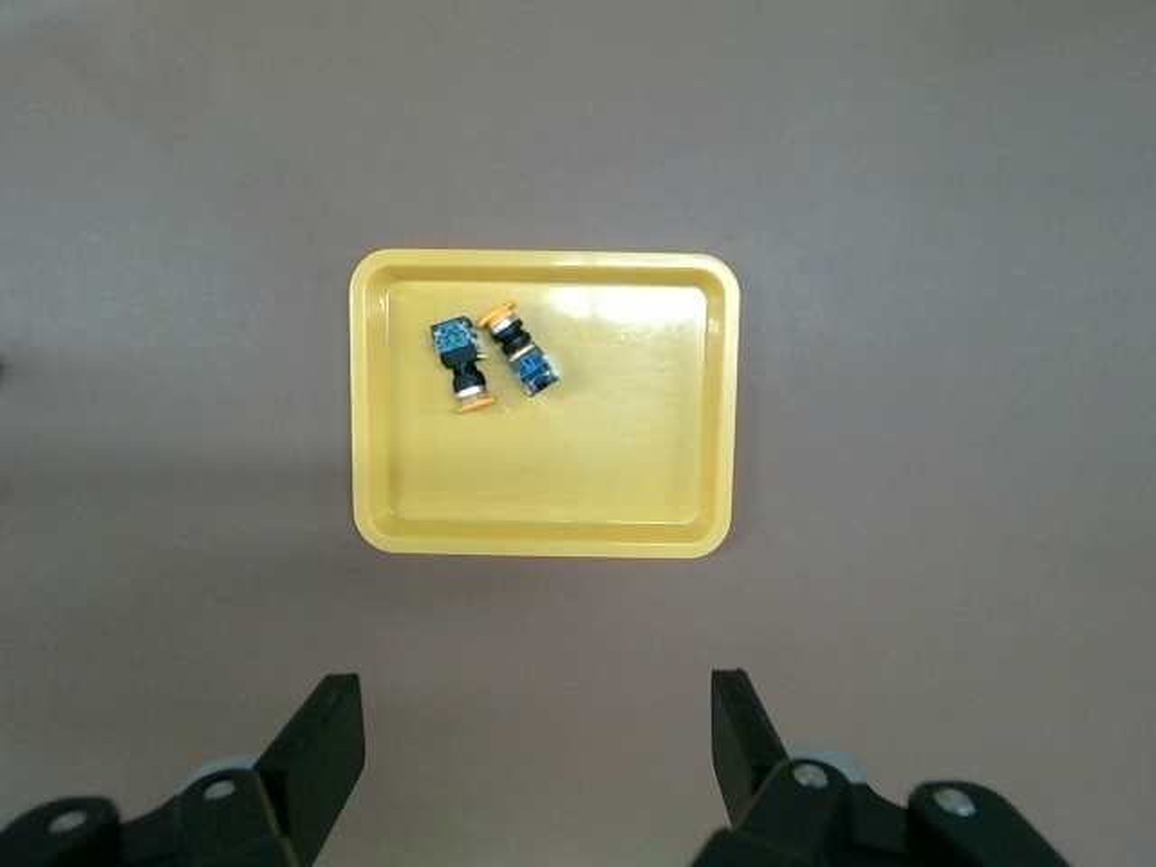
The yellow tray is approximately 0.330 meters in width.
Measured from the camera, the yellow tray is 0.637 meters away.
